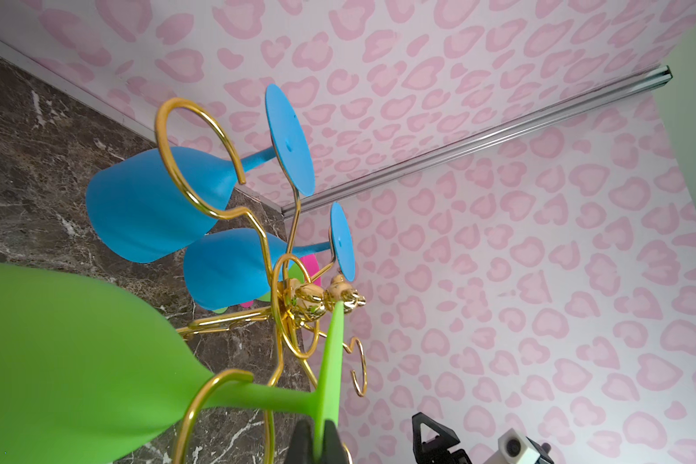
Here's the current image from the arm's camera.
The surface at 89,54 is 40 mm above the table.
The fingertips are 335 mm off the table.
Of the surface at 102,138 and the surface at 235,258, the surface at 235,258 is higher.
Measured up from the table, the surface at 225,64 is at 170 mm.
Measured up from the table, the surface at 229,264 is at 197 mm.
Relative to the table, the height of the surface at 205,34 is 178 mm.
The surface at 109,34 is 84 mm above the table.
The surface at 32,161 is 0 mm above the table.
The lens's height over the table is 381 mm.
